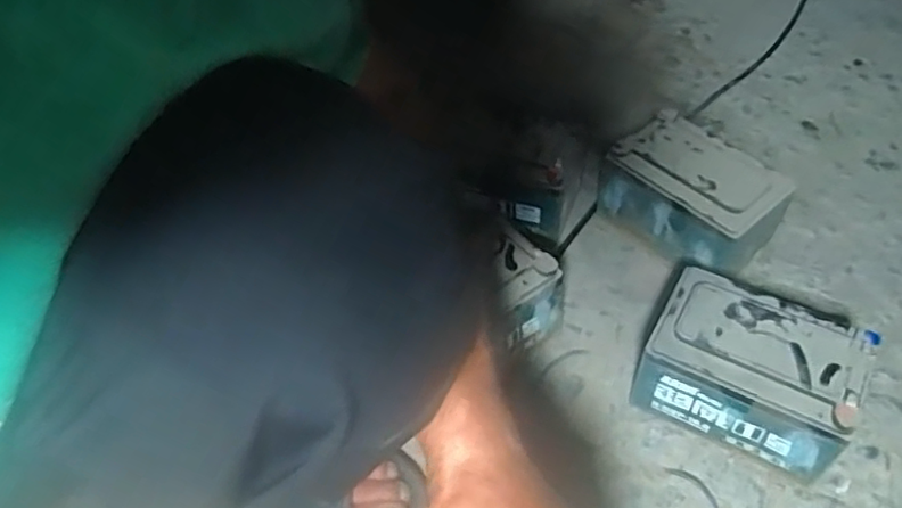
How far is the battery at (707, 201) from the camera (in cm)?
66.8
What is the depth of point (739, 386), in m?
0.499
